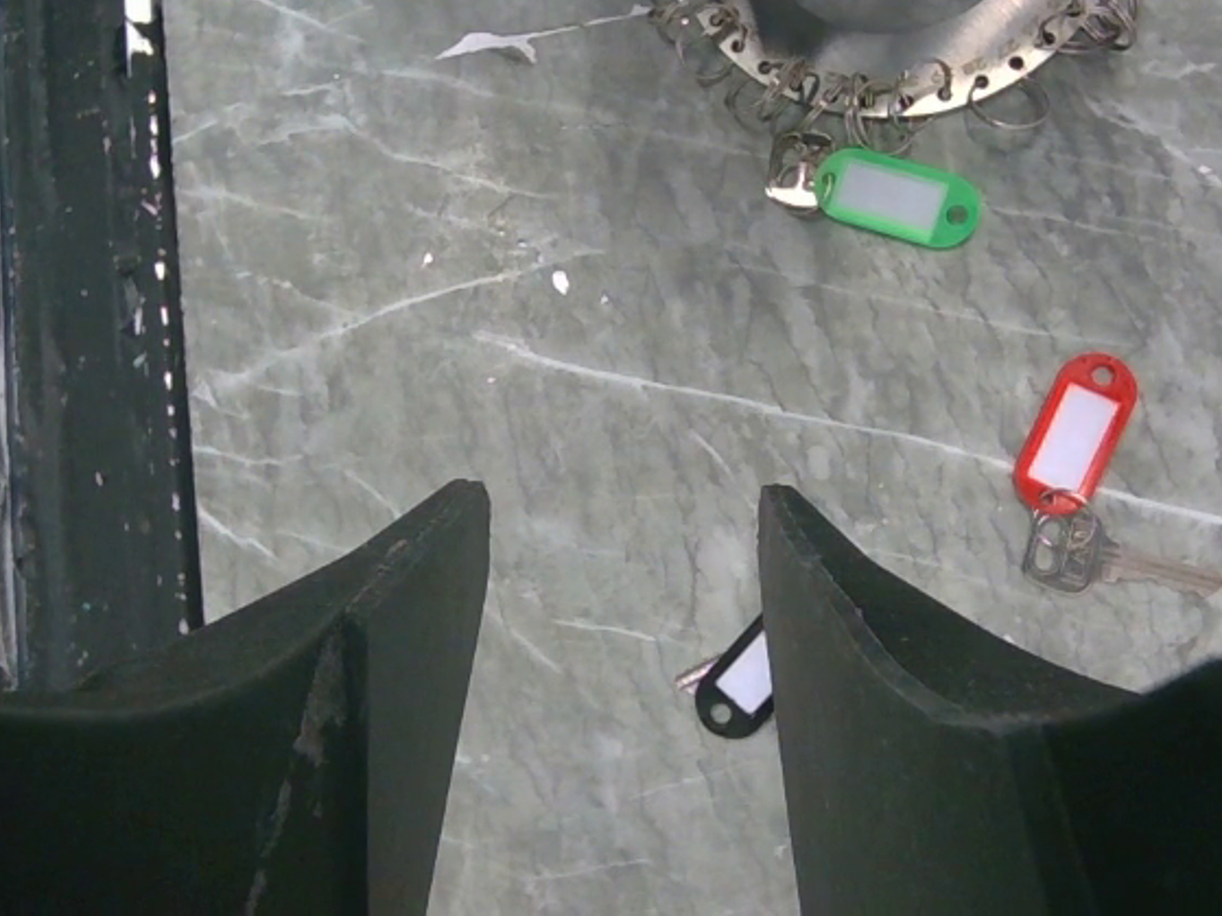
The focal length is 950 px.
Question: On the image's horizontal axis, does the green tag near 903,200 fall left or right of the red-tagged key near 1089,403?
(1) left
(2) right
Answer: (1) left

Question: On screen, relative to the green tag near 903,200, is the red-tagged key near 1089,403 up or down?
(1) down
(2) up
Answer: (1) down

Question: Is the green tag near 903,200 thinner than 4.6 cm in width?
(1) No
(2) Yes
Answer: (2) Yes

